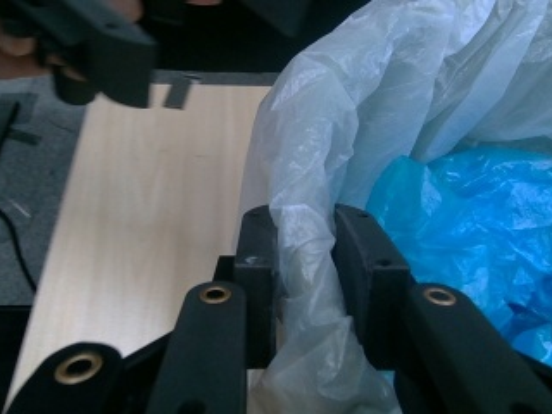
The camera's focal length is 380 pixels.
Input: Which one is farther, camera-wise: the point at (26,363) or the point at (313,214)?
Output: point at (26,363)
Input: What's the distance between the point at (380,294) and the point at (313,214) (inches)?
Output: 1.0
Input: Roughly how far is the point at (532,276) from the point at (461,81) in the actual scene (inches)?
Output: 4.3
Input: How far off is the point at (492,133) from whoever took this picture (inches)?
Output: 8.7
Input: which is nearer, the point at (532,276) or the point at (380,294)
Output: point at (380,294)
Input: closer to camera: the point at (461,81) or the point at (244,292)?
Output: point at (244,292)
